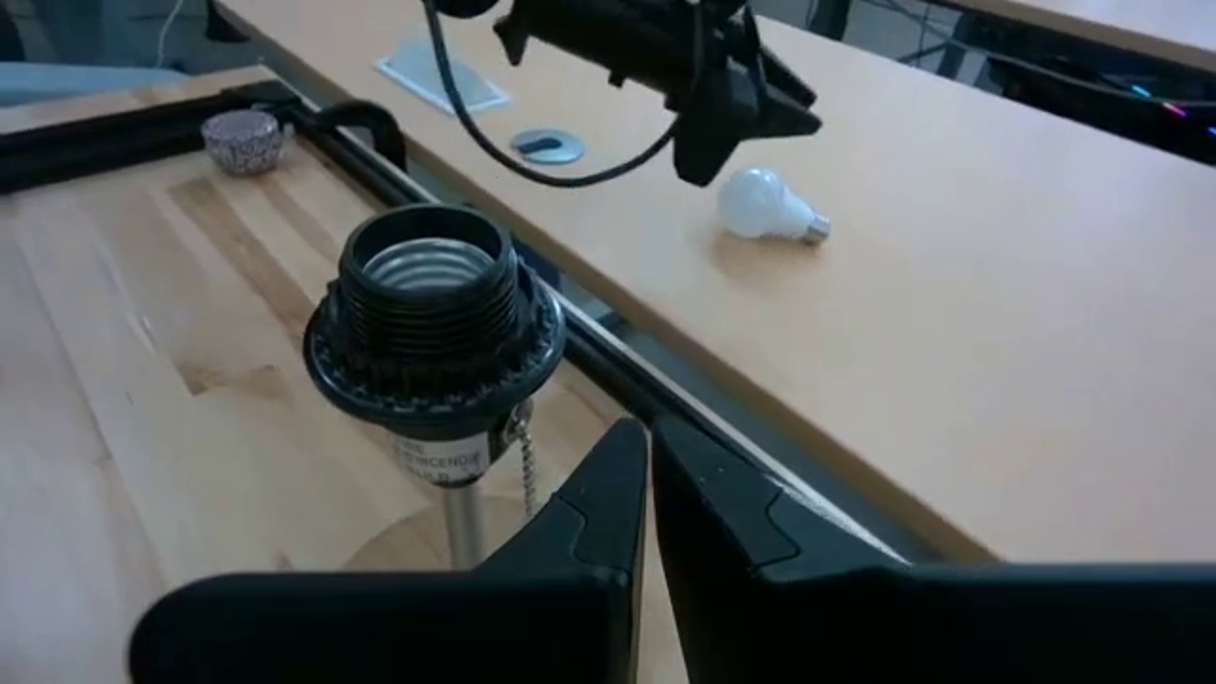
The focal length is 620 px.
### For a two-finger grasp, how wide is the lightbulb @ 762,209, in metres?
The lightbulb @ 762,209 measures 0.048m across.

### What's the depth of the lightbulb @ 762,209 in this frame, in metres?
In this image, the depth of the lightbulb @ 762,209 is roughly 0.502m.

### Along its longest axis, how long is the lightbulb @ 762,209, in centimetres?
The longest side of the lightbulb @ 762,209 is approximately 7.8cm.

